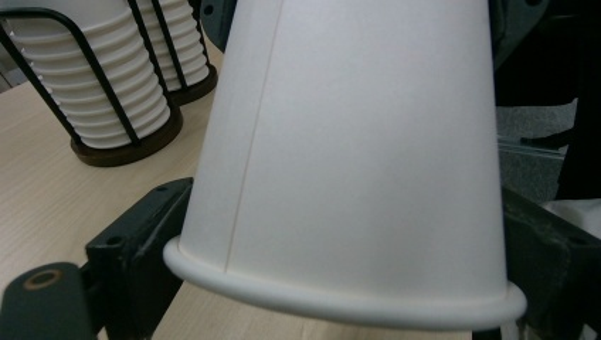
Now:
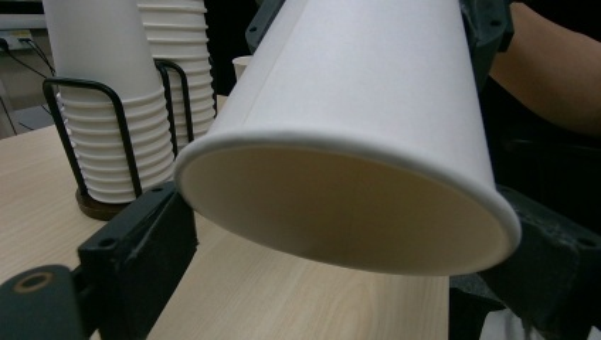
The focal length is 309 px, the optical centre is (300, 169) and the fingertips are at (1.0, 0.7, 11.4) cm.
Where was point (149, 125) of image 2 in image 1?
[123, 56]
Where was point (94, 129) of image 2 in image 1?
[62, 68]
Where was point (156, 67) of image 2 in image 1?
out of view
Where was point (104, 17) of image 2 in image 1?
out of view
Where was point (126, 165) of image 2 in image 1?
[110, 105]
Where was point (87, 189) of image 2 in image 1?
[79, 137]
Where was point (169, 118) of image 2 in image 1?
[146, 46]
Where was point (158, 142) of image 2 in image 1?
[138, 75]
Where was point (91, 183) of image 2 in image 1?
[80, 130]
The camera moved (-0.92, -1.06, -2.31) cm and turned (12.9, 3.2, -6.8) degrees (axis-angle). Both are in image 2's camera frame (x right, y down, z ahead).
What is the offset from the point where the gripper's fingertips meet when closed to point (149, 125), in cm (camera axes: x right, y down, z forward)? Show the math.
Match in image 1: (123, 56)
Lens distortion: small
Without the rotation = (123, 56) rotated by (-12.9, -3.2, 6.8) degrees = (122, 107)
Shift in x = 122 - 149 = -27 px
Pixels from centre = 122 - 300 = -178 px
Depth = (focal length * move right - pixels from centre * move ahead) / shift = (309 * (-0.92) - (-178) * (-2.31)) / (-27) = (-284.28 - 411.18) / (-27) = -695.46 / (-27) = 25.8 cm
Right of the camera = (x - centre x) * depth / focal length = (149 - 300) * 25.8 / 309 = -12.6 cm
Down from the camera = (y - centre y) * depth / focal length = (125 - 169) * 25.8 / 309 = -3.7 cm
Offset = (right, down, depth) - fingertips = (-12.6, -3.7, 25.8) - (1.0, 0.7, 11.4) = (-13.6, -4.4, 14.4) cm
Between the fingers? no
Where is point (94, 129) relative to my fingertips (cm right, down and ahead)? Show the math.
Match in image 1: (62, 68)
Lens distortion: small
Without the rotation = (62, 68) rotated by (-12.9, -3.2, 6.8) degrees = (58, 110)
Shift in x = 58 - 94 = -36 px
Pixels from centre = 58 - 300 = -242 px
Depth = (focal length * move right - pixels from centre * move ahead) / shift = (309 * (-0.92) - (-242) * (-2.31)) / (-36) = (-284.28 - 559.02) / (-36) = -843.3 / (-36) = 23.4 cm
Right of the camera ~ -15.8 cm
Down from the camera ~ -3.1 cm
Offset = (right, down, depth) - fingertips = (-15.8, -3.1, 23.4) - (1.0, 0.7, 11.4) = (-16.8, -3.8, 12.0) cm
Between the fingers? no
